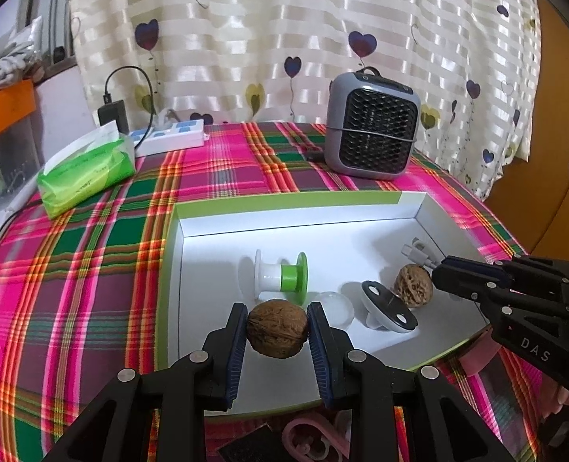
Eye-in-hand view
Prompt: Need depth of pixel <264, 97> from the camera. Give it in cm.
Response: 43.3 centimeters.

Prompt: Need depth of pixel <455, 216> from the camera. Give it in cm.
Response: 26.3 centimeters.

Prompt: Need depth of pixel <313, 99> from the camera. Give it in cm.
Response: 45.3 centimeters.

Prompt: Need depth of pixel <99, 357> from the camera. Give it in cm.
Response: 10.6 centimeters.

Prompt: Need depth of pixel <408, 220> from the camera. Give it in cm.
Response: 23.8 centimeters.

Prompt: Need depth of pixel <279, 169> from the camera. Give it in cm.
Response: 29.5 centimeters.

